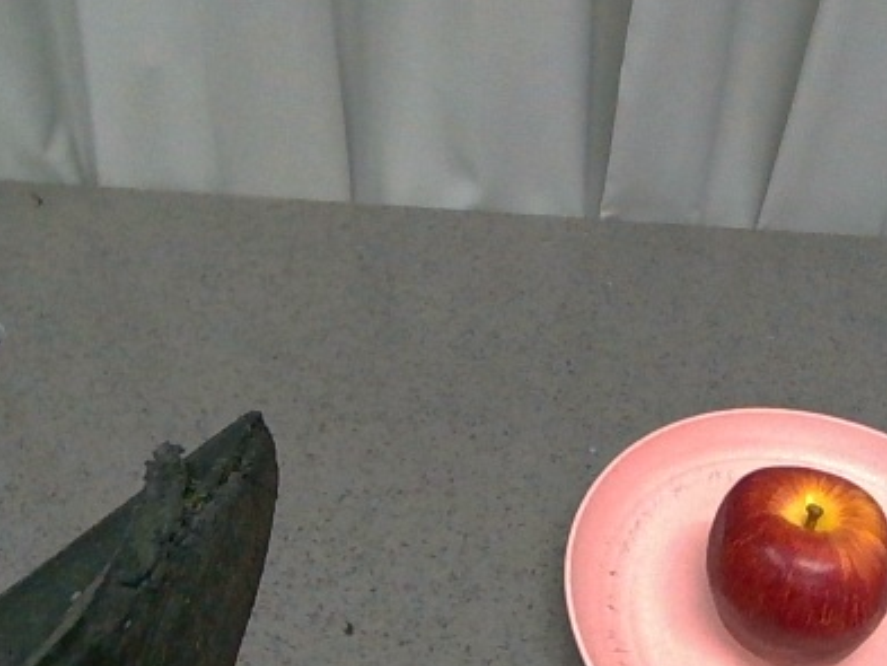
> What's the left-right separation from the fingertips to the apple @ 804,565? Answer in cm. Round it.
Right 9 centimeters.
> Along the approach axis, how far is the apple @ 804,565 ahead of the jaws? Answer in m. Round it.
0.17 meters.
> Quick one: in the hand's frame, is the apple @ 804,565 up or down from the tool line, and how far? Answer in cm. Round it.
Down 21 centimeters.
